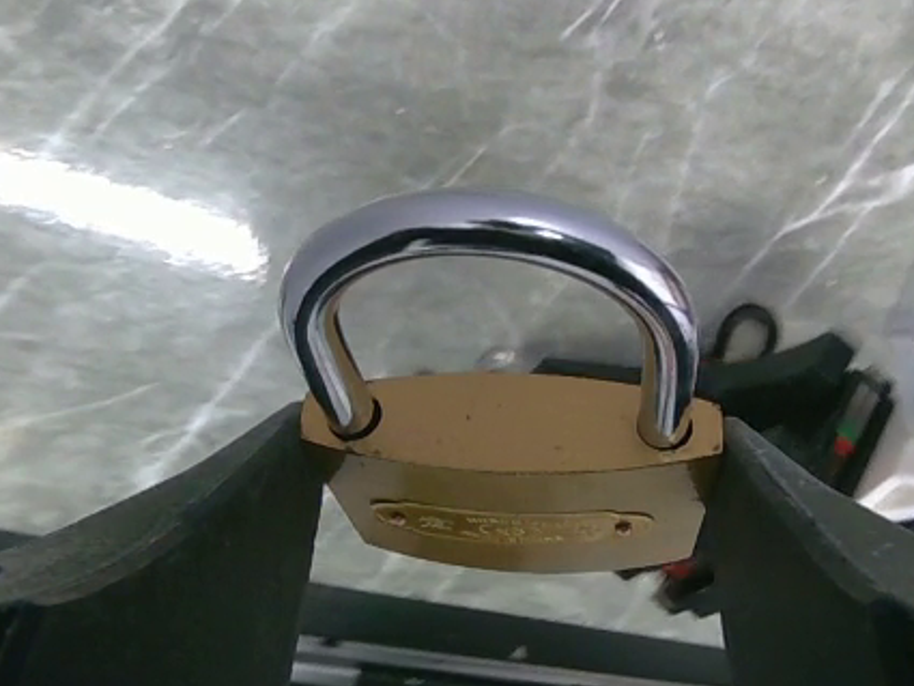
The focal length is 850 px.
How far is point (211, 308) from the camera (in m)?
0.31
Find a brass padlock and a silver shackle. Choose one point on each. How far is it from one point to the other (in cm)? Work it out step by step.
Brass padlock: at (519, 474), depth ≈ 12.7 cm
Silver shackle: at (446, 222), depth ≈ 9.6 cm
Gap in the image plane ≈ 3.5 cm
Depth gap = 12.7 - 9.6 = 3.1 cm
Total distance = sqrt(gap in the image plane^2 + depth gap^2) = sqrt(3.5^2 + 3.1^2) = 4.7 cm
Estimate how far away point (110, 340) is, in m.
0.31
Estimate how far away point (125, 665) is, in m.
0.07
